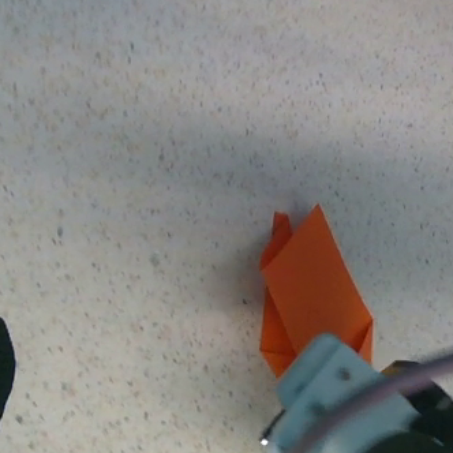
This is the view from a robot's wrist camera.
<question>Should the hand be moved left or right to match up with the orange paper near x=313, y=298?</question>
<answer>right</answer>
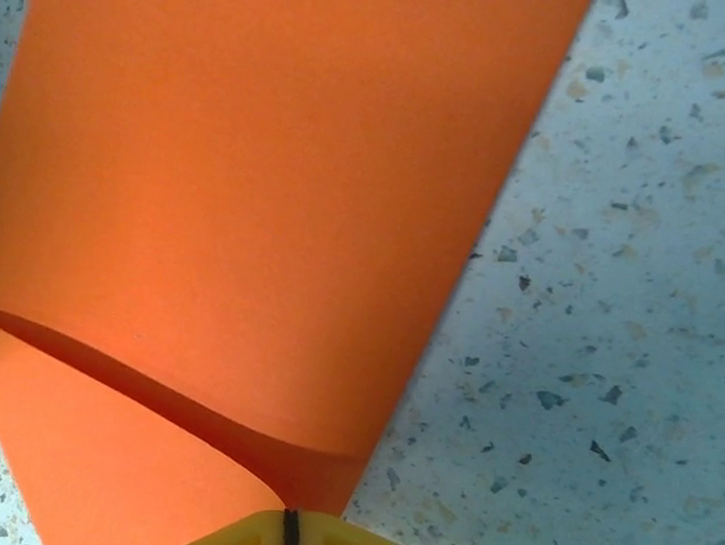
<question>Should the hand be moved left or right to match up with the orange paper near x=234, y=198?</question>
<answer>left</answer>
